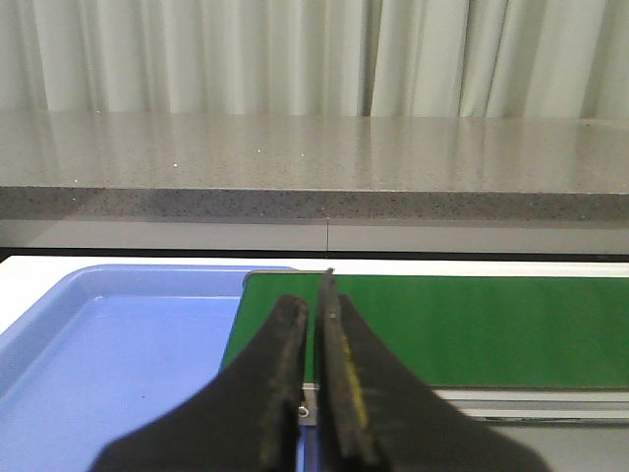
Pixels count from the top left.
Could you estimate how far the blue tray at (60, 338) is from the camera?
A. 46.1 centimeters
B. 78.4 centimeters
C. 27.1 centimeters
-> A
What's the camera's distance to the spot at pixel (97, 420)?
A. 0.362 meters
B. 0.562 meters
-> A
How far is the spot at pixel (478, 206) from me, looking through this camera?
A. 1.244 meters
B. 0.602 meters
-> B
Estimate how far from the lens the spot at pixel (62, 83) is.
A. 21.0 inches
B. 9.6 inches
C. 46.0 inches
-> C
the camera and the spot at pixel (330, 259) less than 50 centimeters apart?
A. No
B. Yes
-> A
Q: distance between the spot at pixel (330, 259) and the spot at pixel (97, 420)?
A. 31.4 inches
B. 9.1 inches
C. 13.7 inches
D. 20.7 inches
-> C
